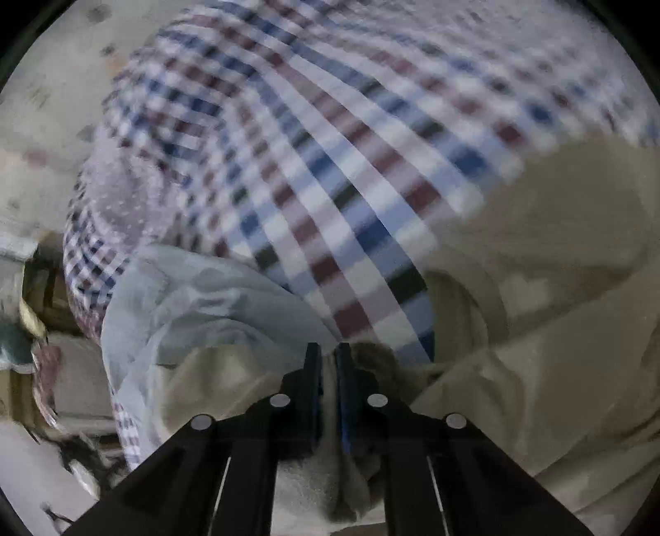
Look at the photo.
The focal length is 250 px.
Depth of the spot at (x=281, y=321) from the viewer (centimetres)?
20.0
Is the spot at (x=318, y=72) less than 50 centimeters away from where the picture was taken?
Yes
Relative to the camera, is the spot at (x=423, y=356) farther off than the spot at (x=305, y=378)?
Yes
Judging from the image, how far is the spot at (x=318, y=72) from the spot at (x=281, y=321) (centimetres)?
34.3
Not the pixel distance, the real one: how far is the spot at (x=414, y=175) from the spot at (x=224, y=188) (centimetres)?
25.3
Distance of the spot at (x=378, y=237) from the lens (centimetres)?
19.1
